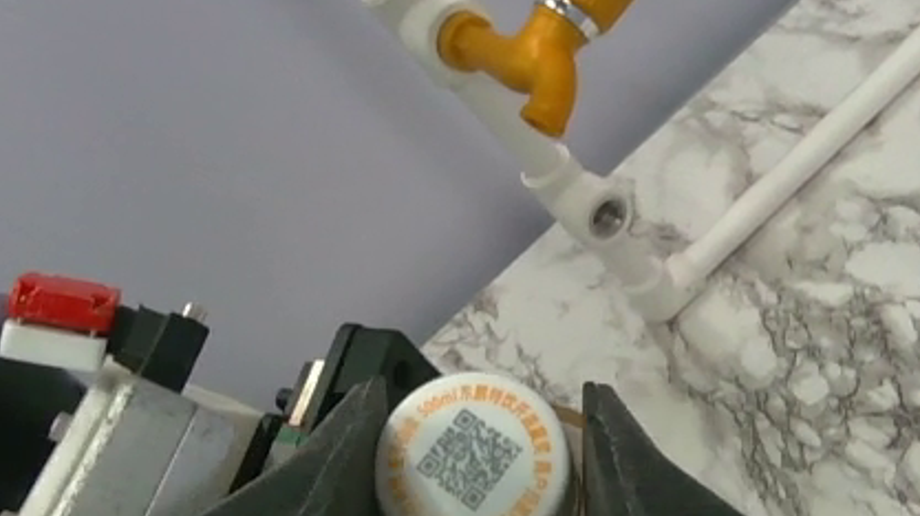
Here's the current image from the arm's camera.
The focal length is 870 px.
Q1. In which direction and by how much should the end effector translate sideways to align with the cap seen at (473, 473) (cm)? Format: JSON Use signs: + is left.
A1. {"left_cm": 0.2}

